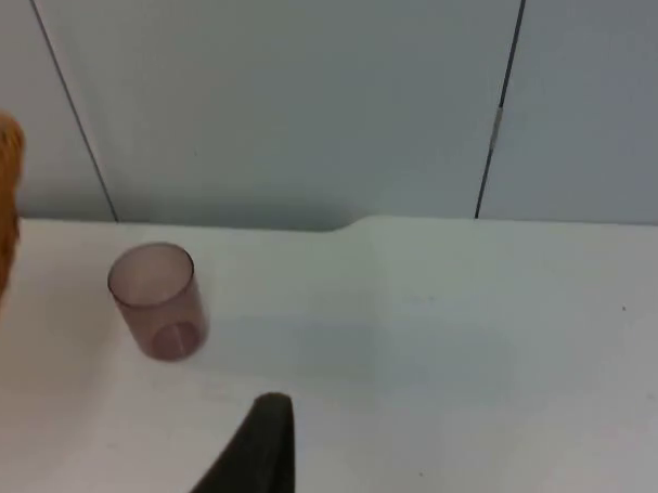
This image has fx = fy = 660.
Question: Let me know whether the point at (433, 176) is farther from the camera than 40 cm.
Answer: yes

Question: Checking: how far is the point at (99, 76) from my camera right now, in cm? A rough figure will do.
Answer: 62

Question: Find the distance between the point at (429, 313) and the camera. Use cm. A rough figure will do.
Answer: 62

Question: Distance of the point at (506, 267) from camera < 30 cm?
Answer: no

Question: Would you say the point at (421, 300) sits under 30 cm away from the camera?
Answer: no

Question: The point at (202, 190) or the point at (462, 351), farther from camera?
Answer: point at (202, 190)

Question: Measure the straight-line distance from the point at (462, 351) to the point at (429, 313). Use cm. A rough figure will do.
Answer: 5

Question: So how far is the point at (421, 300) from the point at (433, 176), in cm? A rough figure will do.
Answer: 13

